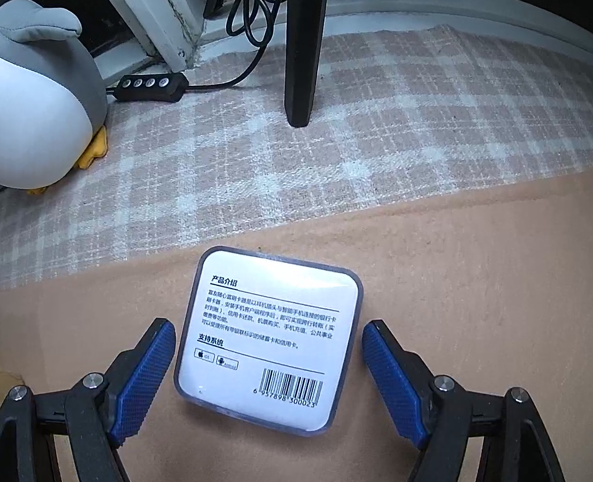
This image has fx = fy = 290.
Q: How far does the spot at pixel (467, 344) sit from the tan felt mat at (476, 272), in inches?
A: ~1.4in
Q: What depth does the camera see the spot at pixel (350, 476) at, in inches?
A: ~4.2in
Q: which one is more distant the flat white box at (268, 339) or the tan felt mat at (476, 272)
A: The tan felt mat
